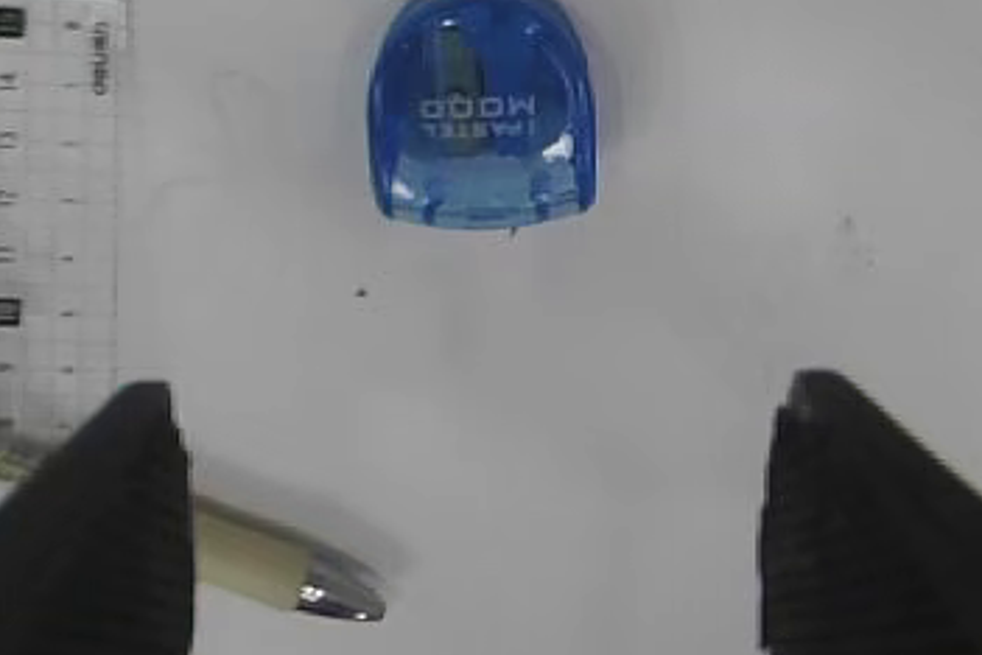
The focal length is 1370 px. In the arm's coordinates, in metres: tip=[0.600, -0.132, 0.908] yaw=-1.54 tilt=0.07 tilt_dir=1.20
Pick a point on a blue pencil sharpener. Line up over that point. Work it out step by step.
Blue pencil sharpener: pixel (479, 82)
Where the gripper would land: (499, 50)
Error right in the image ≈ -0.003 m
Error up in the image ≈ -0.005 m
Image right, in the arm's axes = (cos(yaw), sin(yaw)) = (cos(-1.54), sin(-1.54)) = (0.031, -1.000)
Image up, in the arm's axes = (-sin(yaw), cos(yaw)) = (1.000, 0.031)
Move = error right × image right + error up × image up = -0.003 × (0.031, -1.000) + (-0.005) × (1.000, 0.031) = (-0.005, 0.003) m
Target = tip + move = (0.600, -0.132) + (-0.005, 0.003) = (0.595, -0.129) m
Length of the move = √((-0.005)² + 0.003²) = 0.006 m
Lined up already (within 0.02 m)? 0.006 < 0.02, so yes
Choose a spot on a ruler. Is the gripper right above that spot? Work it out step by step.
Ruler: pixel (37, 48)
Where the gripper would land: (499, 50)
Error right in the image ≈ -0.078 m
Error up in the image ≈ -0.007 m
Image right, in the arm's axes = (cos(yaw), sin(yaw)) = (cos(-1.54), sin(-1.54)) = (0.031, -1.000)
Image up, in the arm's axes = (-sin(yaw), cos(yaw)) = (1.000, 0.031)
Move = error right × image right + error up × image up = -0.078 × (0.031, -1.000) + (-0.007) × (1.000, 0.031) = (-0.009, 0.078) m
Target = tip + move = (0.600, -0.132) + (-0.009, 0.078) = (0.591, -0.054) m
Length of the move = √((-0.009)² + 0.078²) = 0.079 m
Lined up (within 0.02 m)? 0.079 ≥ 0.02, so no
